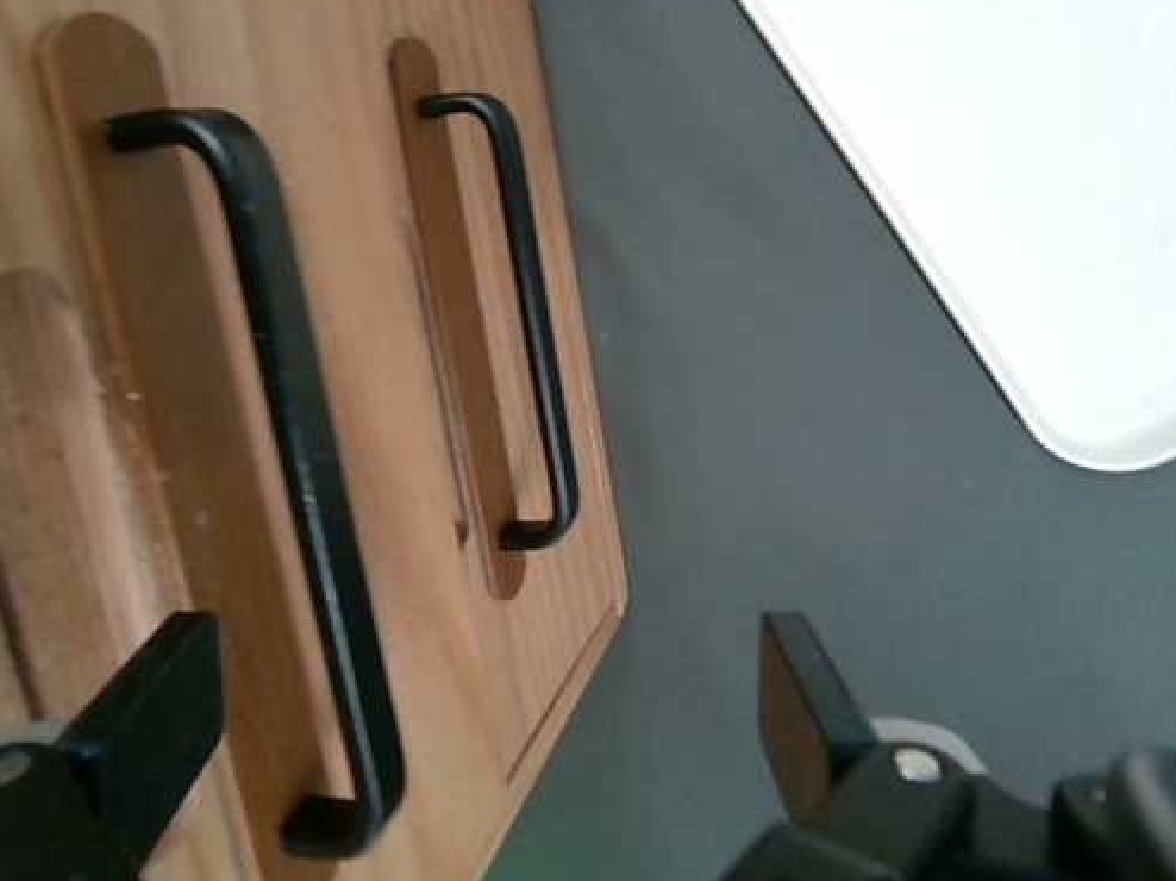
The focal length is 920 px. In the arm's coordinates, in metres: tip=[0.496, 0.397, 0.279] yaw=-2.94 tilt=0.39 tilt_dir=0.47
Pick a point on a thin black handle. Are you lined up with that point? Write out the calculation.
Thin black handle: at (327, 827)
Where the gripper would land: (754, 287)
Gap right in the picture ≈ -0.052 m
Gap up in the picture ≈ -0.075 m
Picture right, in the arm's axes = (cos(yaw), sin(yaw)) = (cos(-2.94), sin(-2.94)) = (-0.980, -0.200)
Picture up, in the arm's axes = (-sin(yaw), cos(yaw)) = (0.200, -0.980)
Move = gap right * picture right + gap up * picture up = -0.052 * (-0.980, -0.200) + (-0.075) * (0.200, -0.980) = (0.036, 0.084) m
Target = tip + move = (0.496, 0.397) + (0.036, 0.084) = (0.532, 0.481) m
Length of the move = sqrt(0.036^2 + 0.084^2) = 0.091 m
Lined up (within 0.02 m)? 0.091 >= 0.02, so no
